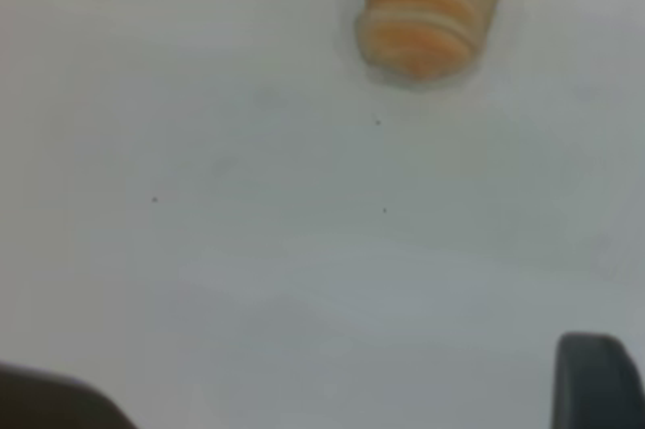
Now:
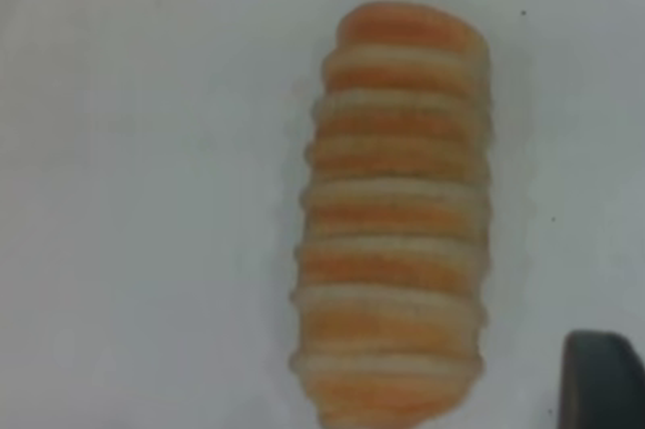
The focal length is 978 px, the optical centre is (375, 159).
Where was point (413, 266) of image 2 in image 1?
out of view
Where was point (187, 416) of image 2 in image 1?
[271, 56]
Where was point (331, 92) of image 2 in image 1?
out of view
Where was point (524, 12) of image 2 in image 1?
out of view
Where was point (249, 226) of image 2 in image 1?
out of view
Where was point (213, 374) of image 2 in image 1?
[294, 36]
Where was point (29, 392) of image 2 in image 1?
[164, 19]
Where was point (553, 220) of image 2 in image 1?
out of view
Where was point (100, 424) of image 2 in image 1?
[210, 48]
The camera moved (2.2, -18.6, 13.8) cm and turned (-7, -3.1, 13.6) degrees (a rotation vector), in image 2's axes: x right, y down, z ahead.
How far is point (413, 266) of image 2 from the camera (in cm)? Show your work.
Same point in image 1: out of view, so can't triangulate
Estimated depth ≈ 30.3 cm
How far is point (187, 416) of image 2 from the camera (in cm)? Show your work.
Same point in image 1: (271, 56)
Lens distortion: small
With the camera's turn undone = (271, 56) rotated by (7, 3.1, -13.6) degrees = (287, -43)
Disparity in y = -43 - 416 = -459 px
Pixels from centre = -43 - 159 = -202 px
Depth = (focal length × move down - pixels from centre × move ahead) / disparity = (978 × (-18.6) - (-202) × 13.8) / (-459) = (-18190.8 - (-2787.6)) / (-459) = -15403.2 / (-459) = 33.6 cm
